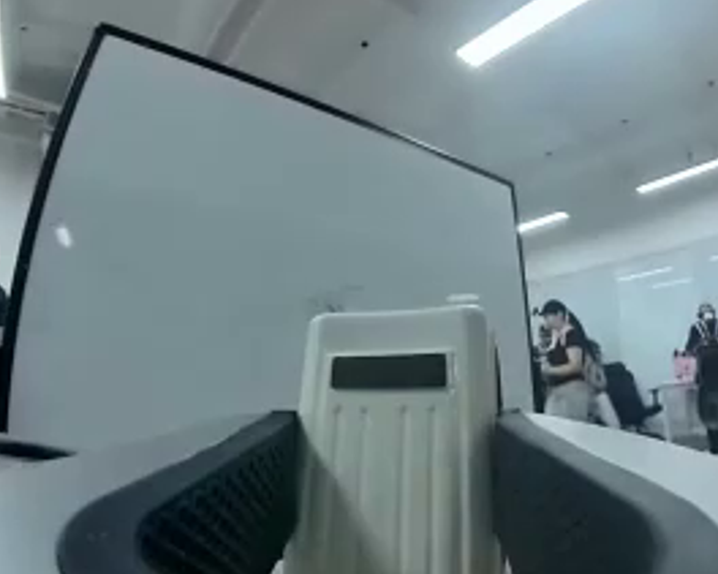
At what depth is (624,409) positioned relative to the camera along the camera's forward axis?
461.1 cm

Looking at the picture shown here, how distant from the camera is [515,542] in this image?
9.3 cm

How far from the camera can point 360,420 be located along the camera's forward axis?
11.3cm

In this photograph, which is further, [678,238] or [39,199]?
[678,238]

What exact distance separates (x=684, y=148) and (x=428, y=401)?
6.480 metres

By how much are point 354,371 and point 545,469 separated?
2.17 inches

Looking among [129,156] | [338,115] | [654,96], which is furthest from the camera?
[654,96]

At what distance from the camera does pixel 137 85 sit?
63.3cm

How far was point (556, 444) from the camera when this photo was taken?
0.087 metres

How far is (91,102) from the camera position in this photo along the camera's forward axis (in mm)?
586

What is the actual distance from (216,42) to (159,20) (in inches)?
17.92

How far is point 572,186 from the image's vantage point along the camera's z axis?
5.499 m

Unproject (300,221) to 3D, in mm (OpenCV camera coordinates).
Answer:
(-117, -126, 803)

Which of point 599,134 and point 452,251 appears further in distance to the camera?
point 599,134

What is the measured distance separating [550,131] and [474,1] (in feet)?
7.588

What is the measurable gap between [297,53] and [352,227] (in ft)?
9.049

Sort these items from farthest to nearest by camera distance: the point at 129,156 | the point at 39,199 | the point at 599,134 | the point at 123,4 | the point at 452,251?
1. the point at 599,134
2. the point at 123,4
3. the point at 452,251
4. the point at 129,156
5. the point at 39,199

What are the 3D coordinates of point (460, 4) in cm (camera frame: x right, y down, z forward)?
(72.3, -206.5, 247.9)

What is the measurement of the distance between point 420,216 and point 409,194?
61 mm

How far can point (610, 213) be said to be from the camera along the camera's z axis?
5.166 meters

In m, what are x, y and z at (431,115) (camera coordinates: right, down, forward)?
(0.729, -1.758, 3.911)

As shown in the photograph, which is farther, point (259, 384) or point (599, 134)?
point (599, 134)

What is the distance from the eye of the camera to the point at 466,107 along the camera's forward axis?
377.8 cm
